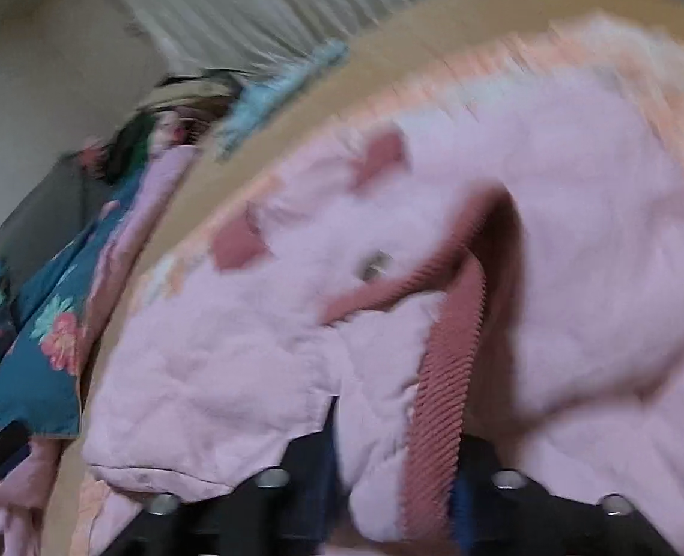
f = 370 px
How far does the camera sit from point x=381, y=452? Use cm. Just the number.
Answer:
9.1
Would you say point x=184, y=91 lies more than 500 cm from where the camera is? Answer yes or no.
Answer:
no
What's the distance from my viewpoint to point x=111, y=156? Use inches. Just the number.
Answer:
69.0
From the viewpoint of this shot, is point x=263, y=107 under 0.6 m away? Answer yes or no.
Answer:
no
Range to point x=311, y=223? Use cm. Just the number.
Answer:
35.0
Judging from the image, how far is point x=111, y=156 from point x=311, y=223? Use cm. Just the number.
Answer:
203.9
